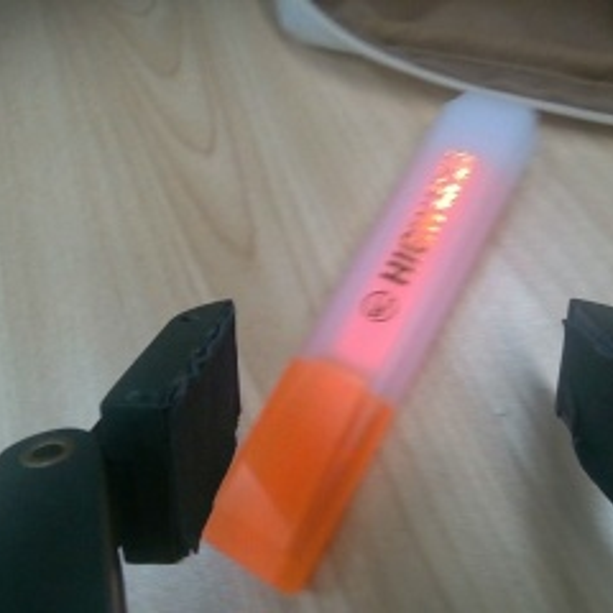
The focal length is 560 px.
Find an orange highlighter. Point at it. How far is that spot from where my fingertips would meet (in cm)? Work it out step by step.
Where the fingertips would meet: pixel (395, 338), depth ~ 11.2 cm
Orange highlighter: pixel (374, 346), depth ~ 11.4 cm
Forward = object depth - fingertip depth = 11.4 - 11.2 = 0.2 cm
Right of the fingertips ~ -0.4 cm
Down from the fingertips ~ 0.2 cm
Distance = sqrt(forward**2 + right**2 + down**2) = sqrt(0.2**2 + (-0.4)**2 + 0.2**2) = 0.5 cm
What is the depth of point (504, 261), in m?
0.13
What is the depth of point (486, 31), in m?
0.16
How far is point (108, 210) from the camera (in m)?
0.16
